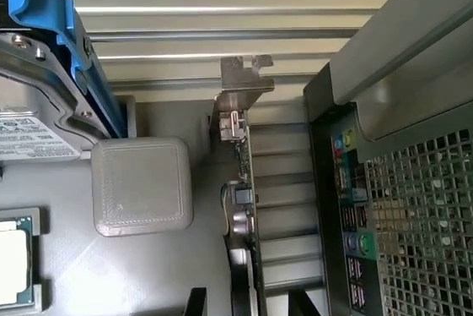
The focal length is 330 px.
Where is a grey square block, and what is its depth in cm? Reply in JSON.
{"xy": [141, 187], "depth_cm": 9.3}
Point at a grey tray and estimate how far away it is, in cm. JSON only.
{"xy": [166, 263], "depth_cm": 22.7}
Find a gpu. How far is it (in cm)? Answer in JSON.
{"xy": [245, 306], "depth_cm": 15.5}
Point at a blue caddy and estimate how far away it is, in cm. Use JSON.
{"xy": [40, 3], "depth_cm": 8.6}
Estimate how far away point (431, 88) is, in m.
0.150
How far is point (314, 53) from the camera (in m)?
0.274
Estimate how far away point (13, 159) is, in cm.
20.1
